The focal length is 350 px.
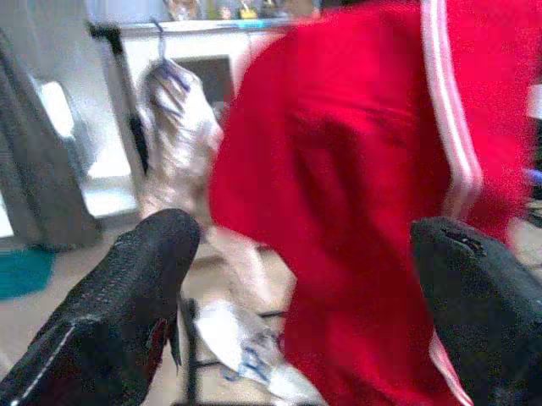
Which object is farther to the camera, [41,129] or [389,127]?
[41,129]

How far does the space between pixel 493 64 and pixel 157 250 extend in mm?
202

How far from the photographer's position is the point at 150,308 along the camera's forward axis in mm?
70

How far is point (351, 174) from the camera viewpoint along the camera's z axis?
0.227 m

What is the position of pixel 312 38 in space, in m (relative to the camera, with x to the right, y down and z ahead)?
(0.025, -0.110, 0.222)

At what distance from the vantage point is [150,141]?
739 mm

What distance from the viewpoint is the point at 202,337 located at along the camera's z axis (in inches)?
42.09

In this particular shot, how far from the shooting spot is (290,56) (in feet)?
0.756

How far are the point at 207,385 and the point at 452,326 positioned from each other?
1033mm

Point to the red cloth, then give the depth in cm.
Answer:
(356, 211), 23.4 cm

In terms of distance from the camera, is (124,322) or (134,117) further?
(134,117)

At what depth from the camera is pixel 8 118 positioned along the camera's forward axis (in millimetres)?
1125

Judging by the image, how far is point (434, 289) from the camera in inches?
3.50

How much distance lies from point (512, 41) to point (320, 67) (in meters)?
0.105

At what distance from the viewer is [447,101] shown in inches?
7.41

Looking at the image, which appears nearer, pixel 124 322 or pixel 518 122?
pixel 124 322

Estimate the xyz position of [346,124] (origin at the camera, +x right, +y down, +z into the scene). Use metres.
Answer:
(0.046, -0.052, 0.217)

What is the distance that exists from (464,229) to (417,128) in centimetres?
14.0
